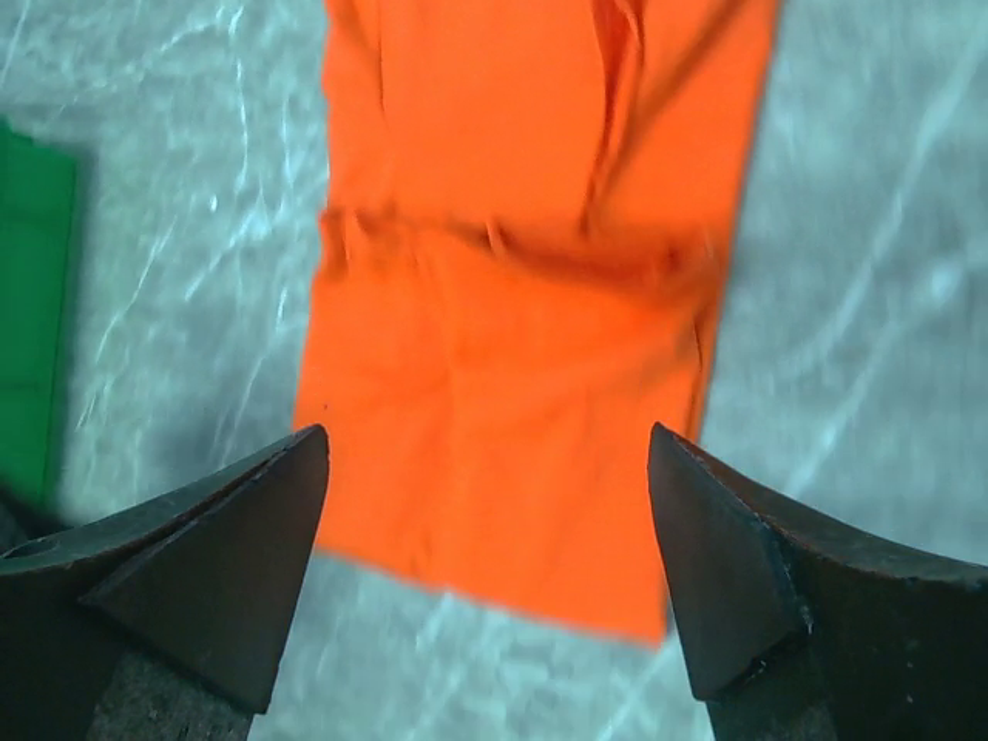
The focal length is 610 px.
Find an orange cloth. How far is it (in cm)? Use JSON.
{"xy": [541, 158], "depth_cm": 29.7}
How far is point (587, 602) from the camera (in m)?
0.286
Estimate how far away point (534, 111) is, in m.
0.296
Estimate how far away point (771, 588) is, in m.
0.078
